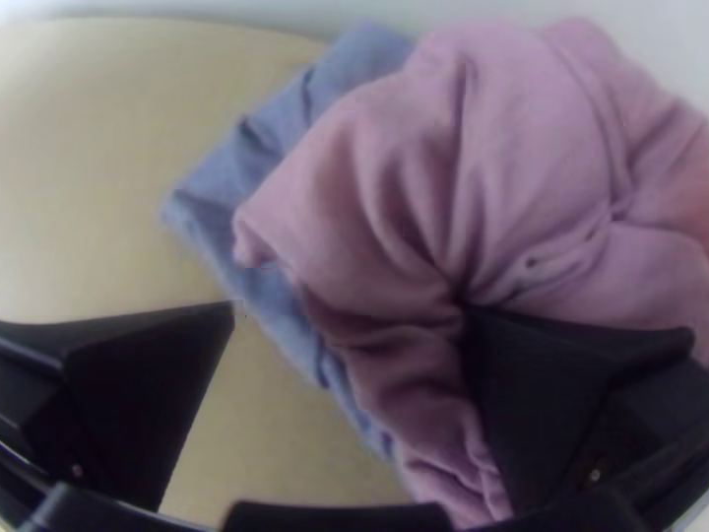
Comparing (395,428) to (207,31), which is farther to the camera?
(207,31)

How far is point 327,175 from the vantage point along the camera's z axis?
0.091 metres

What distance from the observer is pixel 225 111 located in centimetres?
18.0

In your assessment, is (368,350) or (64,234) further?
(64,234)

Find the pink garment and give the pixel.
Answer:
(497,178)

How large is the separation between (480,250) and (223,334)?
8.1 cm

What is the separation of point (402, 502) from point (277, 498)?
0.184 ft

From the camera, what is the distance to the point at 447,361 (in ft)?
0.313

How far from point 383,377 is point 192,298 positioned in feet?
0.327

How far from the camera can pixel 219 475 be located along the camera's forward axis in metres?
0.121

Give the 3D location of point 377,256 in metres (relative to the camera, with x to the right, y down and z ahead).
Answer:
(0.006, -0.002, 0.091)

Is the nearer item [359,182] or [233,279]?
[359,182]

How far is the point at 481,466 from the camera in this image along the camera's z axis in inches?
3.55

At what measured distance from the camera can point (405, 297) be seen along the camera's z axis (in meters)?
0.091

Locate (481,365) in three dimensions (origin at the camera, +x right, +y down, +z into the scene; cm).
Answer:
(3.5, 2.8, 8.7)

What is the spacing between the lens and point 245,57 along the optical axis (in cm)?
19.8

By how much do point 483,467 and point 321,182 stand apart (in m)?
0.102

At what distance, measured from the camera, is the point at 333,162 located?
91 millimetres

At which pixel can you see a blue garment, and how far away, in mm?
(246, 164), 127 mm
